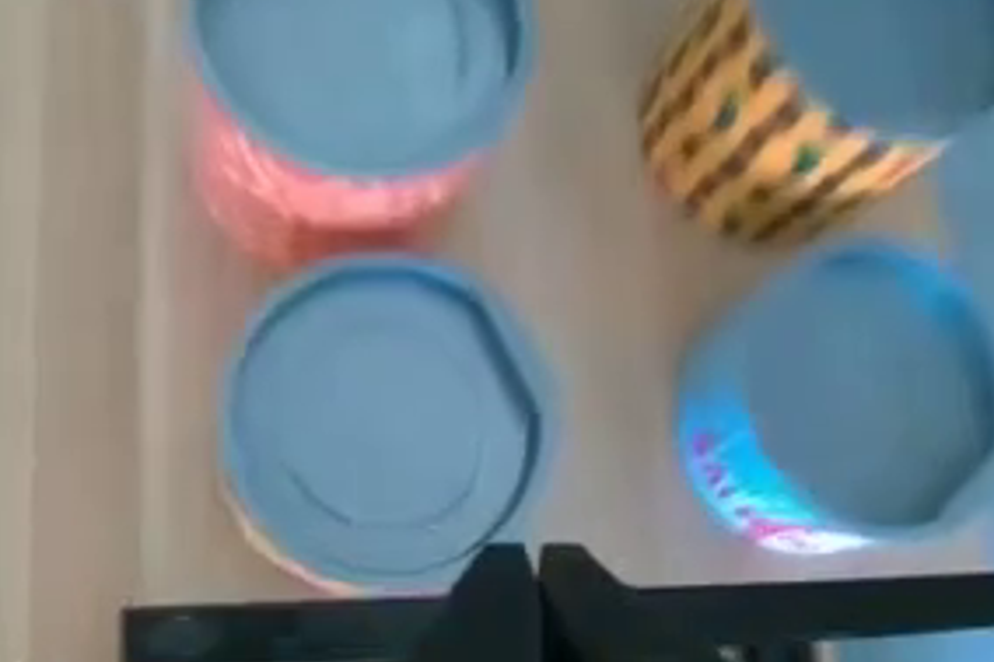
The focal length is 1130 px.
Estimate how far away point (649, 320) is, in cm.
26.3
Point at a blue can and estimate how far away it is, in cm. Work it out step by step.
Position in the image: (845, 376)
Edges: (813, 252), (861, 543)
Span in pixels = √((861 − 813)² + (543 − 252)²) = 295 px
Physical span ≈ 6.3 cm
Depth = focal length × physical span / span in pixels = 1130 × 6.3 / 295 = 24.1 cm
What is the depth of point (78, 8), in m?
0.41
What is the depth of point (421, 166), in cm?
20.3
